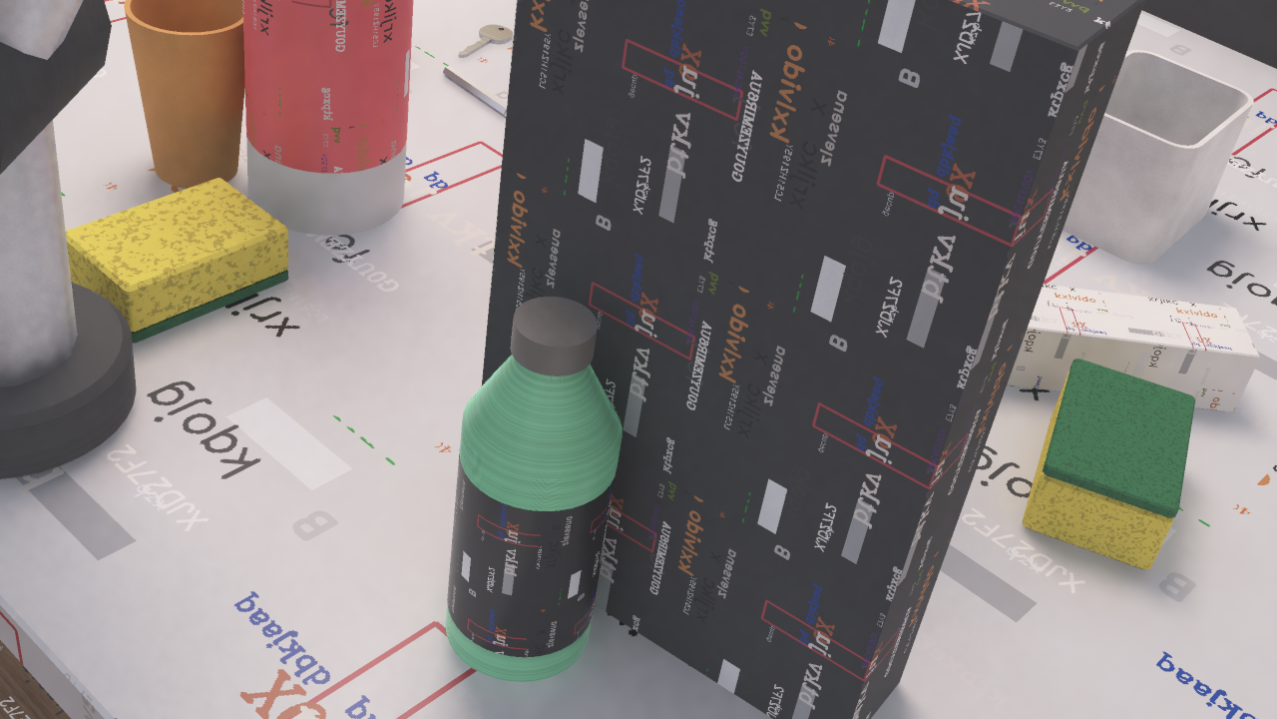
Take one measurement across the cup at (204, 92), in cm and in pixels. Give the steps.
Physical span ≈ 5.4 cm
Opposite edges: (141, 94), (244, 92)
Span in the image = √((244 - 141)² + (94 - 92)²) = 103 px
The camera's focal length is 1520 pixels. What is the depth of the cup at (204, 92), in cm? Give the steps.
Distance = focal length · physical span / span in the image = 1520 · 5.4 / 103 = 79.7 cm
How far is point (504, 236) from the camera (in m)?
0.583
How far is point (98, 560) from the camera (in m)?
0.635
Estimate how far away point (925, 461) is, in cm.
51.1
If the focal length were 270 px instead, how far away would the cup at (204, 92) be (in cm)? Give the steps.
Distance = focal length · physical span / span in the image = 270 · 5.4 / 103 = 14.2 cm
